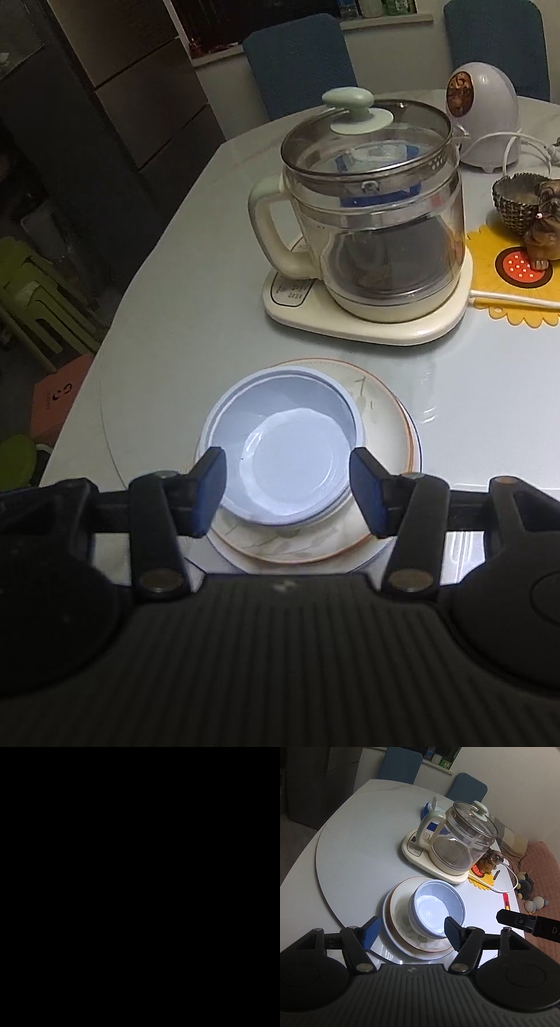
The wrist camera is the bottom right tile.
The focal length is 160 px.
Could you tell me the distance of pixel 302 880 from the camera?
0.345 meters

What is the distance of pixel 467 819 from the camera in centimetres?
35.2

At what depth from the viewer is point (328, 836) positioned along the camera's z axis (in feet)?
1.409

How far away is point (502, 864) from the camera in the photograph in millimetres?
742

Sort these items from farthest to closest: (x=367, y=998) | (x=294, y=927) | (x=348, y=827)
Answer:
(x=348, y=827) → (x=294, y=927) → (x=367, y=998)

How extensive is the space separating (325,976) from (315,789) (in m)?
1.556

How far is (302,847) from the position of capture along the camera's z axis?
3.956 feet

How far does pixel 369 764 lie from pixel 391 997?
73.82 inches

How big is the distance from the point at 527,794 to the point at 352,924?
2.030 meters

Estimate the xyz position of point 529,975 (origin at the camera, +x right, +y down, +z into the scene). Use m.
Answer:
(0.046, 0.037, 0.048)

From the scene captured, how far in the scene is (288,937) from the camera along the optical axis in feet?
0.857

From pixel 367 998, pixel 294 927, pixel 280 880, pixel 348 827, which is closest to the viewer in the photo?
pixel 367 998

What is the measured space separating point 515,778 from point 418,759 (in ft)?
3.422

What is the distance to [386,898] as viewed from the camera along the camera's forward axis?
1.160ft

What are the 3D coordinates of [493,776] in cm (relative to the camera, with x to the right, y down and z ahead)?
(78.8, -114.6, 126.4)

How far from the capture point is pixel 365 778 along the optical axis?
4.631ft

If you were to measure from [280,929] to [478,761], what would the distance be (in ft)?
6.180

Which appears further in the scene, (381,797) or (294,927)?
(381,797)

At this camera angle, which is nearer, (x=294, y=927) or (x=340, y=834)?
(x=294, y=927)

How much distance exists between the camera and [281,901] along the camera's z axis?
29.1 cm

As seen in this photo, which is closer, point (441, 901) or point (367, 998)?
point (367, 998)

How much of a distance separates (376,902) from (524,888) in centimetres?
147.6

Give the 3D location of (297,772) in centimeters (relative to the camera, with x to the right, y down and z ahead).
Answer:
(-107.4, -101.6, 83.4)
